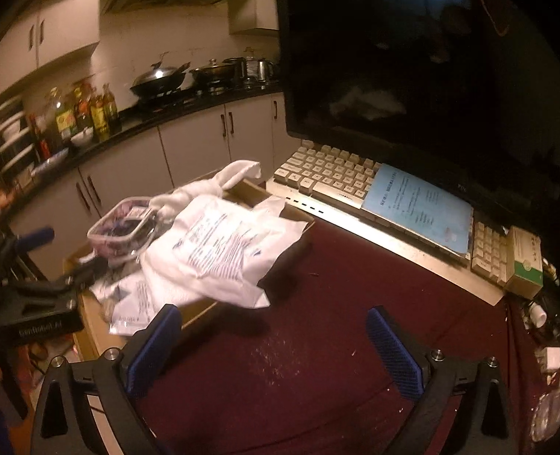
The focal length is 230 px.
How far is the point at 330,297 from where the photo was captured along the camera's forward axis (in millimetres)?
223

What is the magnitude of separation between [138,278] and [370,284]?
0.793 ft

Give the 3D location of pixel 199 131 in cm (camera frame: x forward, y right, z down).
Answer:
(94.8, -37.5, -45.6)

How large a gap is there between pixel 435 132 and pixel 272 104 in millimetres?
1203

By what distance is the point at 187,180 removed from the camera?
1015 millimetres

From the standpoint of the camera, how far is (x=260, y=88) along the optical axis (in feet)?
3.75

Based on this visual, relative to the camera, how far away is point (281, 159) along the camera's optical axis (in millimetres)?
1569

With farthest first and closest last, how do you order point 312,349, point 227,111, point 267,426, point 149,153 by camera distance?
point 227,111, point 149,153, point 312,349, point 267,426

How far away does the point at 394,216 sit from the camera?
27.8 centimetres

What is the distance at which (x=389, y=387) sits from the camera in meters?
0.14

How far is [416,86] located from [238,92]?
1.04m

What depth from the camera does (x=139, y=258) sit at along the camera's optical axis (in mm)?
194

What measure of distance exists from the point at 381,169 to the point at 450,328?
0.828 ft

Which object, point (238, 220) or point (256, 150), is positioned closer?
point (238, 220)

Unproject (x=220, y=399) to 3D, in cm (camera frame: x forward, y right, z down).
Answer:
(14.2, -4.9, 14.2)

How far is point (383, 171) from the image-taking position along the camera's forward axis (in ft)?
1.06

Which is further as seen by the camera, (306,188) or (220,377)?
(306,188)

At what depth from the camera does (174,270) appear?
0.18 meters

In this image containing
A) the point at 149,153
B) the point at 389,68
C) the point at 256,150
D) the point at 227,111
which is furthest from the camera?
the point at 256,150

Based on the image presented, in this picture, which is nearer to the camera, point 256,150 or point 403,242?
point 403,242

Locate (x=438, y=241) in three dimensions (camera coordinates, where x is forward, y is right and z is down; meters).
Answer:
(0.244, 0.209, 0.016)

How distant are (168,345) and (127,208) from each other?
0.21 metres

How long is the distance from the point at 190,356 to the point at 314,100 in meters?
0.41
